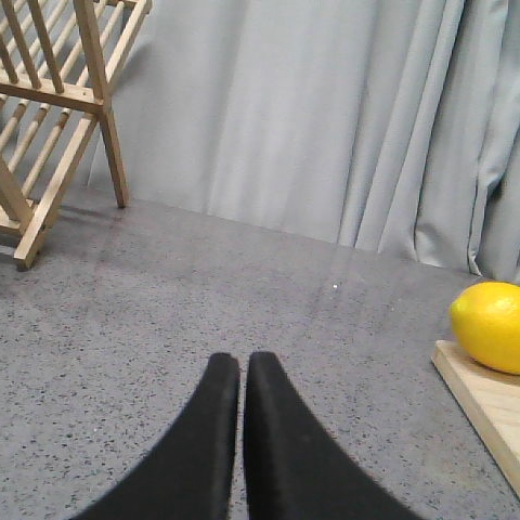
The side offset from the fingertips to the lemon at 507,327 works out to 18.7 centimetres right.
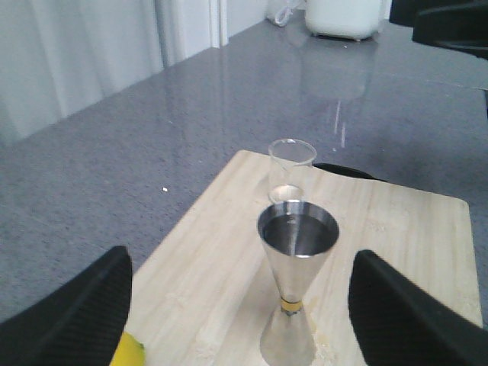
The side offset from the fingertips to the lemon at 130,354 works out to 7.0 centimetres left.
